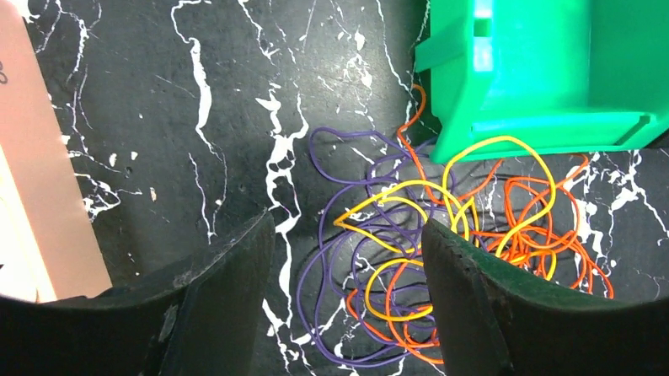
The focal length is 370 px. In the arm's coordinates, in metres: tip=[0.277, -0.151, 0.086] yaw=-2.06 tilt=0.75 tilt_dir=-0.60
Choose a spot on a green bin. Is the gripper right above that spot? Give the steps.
Green bin: pixel (566, 55)
Where the gripper would land: (333, 191)
Gap right in the picture: about 0.140 m
Gap up in the picture: about 0.082 m
Picture right, in the arm's axes = (cos(yaw), sin(yaw)) = (cos(-2.06), sin(-2.06)) = (-0.470, -0.883)
Picture up, in the arm's axes = (-sin(yaw), cos(yaw)) = (0.883, -0.470)
Move = gap right * picture right + gap up * picture up = 0.140 * (-0.470, -0.883) + 0.082 * (0.883, -0.470) = (0.007, -0.162) m
New position = tip + move = (0.277, -0.151) + (0.007, -0.162) = (0.284, -0.313) m
Distance to move = sqrt(0.007^2 + (-0.162)^2) = 0.162 m
Lined up (within 0.02 m)? 0.162 >= 0.02, so no
